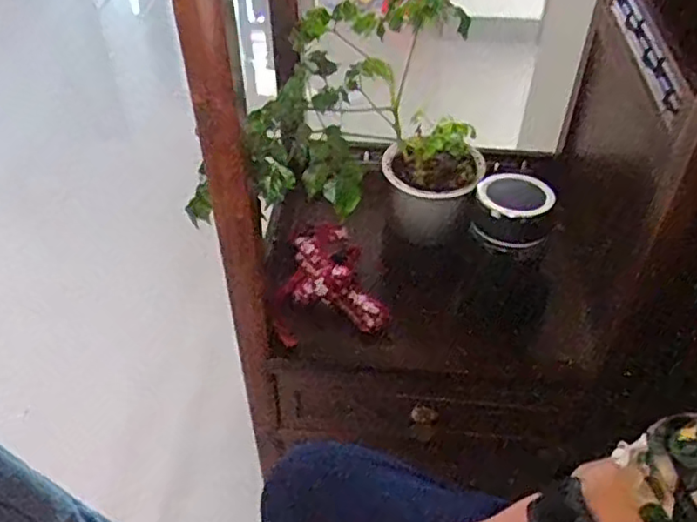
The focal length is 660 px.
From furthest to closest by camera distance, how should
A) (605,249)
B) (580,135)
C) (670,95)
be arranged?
(580,135) → (605,249) → (670,95)

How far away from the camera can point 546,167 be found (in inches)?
34.15

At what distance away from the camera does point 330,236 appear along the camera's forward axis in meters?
0.82

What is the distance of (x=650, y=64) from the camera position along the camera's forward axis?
1.885ft

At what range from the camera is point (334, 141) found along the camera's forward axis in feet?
1.94

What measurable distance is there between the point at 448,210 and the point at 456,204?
0.043 feet

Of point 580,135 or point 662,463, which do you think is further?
point 580,135

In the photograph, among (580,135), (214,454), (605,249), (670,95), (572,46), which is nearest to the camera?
(670,95)

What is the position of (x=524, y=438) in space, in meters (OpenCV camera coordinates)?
(0.187, 0.189, 0.702)

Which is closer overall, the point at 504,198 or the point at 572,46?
the point at 504,198

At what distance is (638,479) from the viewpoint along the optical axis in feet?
1.15

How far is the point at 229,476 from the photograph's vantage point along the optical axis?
1185 mm

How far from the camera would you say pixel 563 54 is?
3.710 feet

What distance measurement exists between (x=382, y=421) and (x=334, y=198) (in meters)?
0.28

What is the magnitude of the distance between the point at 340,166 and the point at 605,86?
11.75 inches

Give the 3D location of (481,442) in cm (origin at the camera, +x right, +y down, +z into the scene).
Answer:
(14.5, 19.8, 71.5)

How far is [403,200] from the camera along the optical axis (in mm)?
722

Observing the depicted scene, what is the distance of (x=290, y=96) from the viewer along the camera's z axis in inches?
24.06

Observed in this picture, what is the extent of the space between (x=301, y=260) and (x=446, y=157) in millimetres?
201

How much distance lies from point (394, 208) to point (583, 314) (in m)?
0.23

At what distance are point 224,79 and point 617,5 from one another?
0.45 m

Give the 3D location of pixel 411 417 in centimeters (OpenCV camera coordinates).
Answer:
(6.9, 17.2, 72.3)

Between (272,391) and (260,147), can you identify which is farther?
(272,391)
